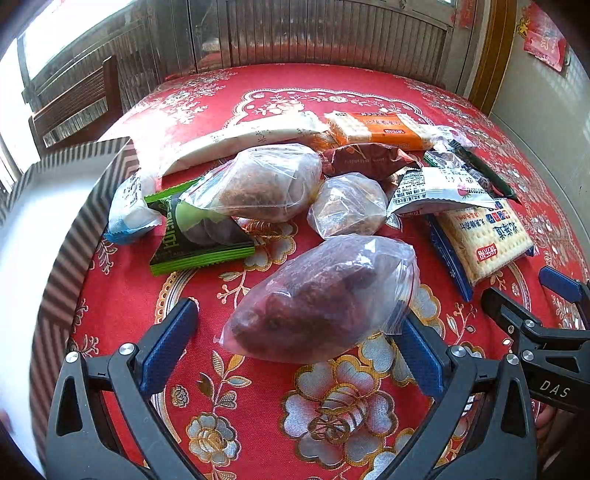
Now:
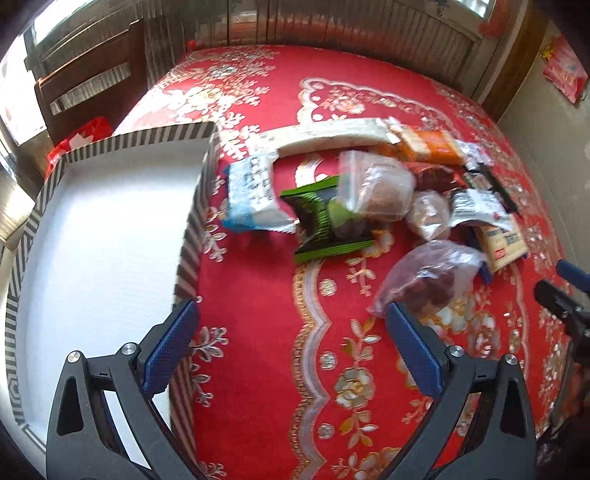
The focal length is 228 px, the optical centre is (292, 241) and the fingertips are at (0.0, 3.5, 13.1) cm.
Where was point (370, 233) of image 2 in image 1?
[249, 238]
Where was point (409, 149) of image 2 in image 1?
[341, 135]
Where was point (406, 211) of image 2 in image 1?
[298, 202]
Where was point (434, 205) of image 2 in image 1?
[343, 189]
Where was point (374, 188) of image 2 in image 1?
[237, 176]
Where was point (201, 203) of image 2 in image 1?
[96, 217]
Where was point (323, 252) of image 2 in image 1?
[182, 263]
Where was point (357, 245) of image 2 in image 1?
[230, 254]
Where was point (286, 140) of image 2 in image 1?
[191, 149]
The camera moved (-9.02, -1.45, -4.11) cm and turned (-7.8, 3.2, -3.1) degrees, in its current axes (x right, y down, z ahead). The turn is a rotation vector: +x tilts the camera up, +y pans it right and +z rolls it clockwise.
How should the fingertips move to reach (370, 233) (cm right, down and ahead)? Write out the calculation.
Match in image 1: (249, 238)
Lens distortion: small
With the camera's turn undone = (249, 238) rotated by (7.8, -3.2, 3.1) degrees = (236, 204)
Parallax in x = 236 - 370 = -134 px
Pixels from centre = 236 - 292 = -56 px
Depth = (focal length * move right - pixels from centre * move ahead) / parallax = (228 * (-9.02) - (-56) * (-4.11)) / (-134) = (-2056.56 - 230.16) / (-134) = -2286.72 / (-134) = 17.1 cm
Right of the camera ~ 6.1 cm
Down from the camera ~ -0.6 cm
From the fingertips = (right, down, depth) - fingertips = (6.1, -0.6, 17.1) - (0.0, 3.5, 13.1) = (6.1, -4.1, 4.0) cm
Between the fingers? no
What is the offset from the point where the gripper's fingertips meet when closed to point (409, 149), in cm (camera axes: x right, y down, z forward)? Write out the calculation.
Match in image 1: (341, 135)
Lens distortion: too large to triangulate
Depth by eye ~ 21.3 cm
Right of the camera ~ 13.0 cm
Down from the camera ~ -10.1 cm
From the fingertips = (right, down, depth) - fingertips = (13.0, -10.1, 21.3) - (0.0, 3.5, 13.1) = (13.0, -13.6, 8.2) cm
Between the fingers? no
